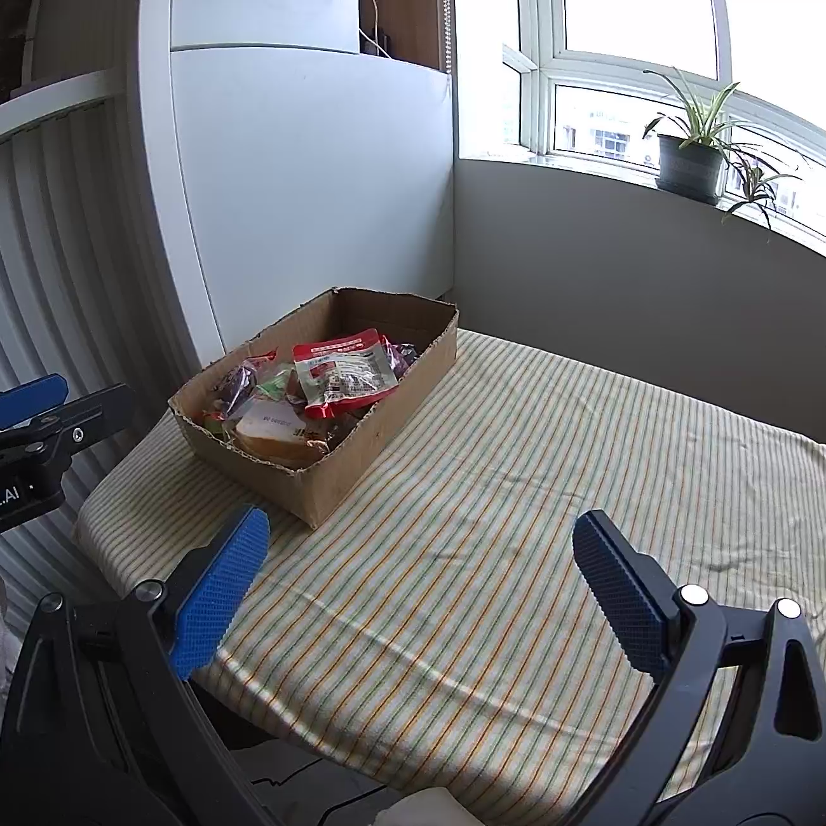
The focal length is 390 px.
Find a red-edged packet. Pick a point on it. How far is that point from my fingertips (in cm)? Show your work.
Where the fingertips would meet: at (420, 510), depth ≈ 12.9 cm
Red-edged packet: at (345, 374), depth ≈ 29.5 cm
Forward = object depth − fingertip depth = 29.5 − 12.9 = 16.6 cm
Right of the fingertips ≈ -5.6 cm
Down from the fingertips ≈ -5.8 cm
Distance = √(forward² + right² + down²) = √(16.6² + (-5.6)² + (-5.8)²) = 18.5 cm
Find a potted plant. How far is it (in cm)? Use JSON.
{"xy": [688, 159], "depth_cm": 49.2}
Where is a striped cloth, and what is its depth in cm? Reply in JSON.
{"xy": [542, 507], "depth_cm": 27.4}
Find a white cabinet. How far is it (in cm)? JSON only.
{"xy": [313, 190], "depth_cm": 45.8}
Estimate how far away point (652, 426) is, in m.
0.33
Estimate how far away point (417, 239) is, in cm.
72.3
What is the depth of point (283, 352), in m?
0.41
